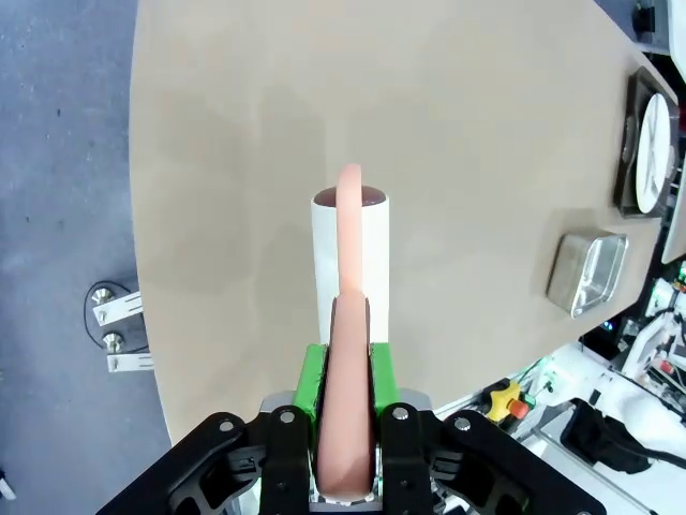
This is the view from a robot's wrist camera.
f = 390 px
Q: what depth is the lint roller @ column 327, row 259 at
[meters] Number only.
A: 0.209
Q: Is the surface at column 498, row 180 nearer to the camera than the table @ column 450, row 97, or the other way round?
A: table @ column 450, row 97
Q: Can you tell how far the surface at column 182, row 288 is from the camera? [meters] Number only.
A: 0.264
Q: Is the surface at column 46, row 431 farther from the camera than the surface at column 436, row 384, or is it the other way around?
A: surface at column 46, row 431
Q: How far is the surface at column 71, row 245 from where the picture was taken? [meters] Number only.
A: 0.947
